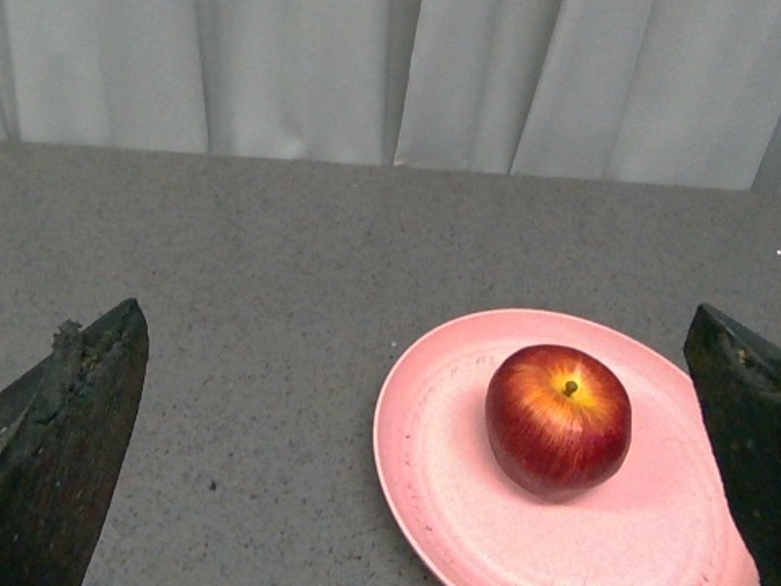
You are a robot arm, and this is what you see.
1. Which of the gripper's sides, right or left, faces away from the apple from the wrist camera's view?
left
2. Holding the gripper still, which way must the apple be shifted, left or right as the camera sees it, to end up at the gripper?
left
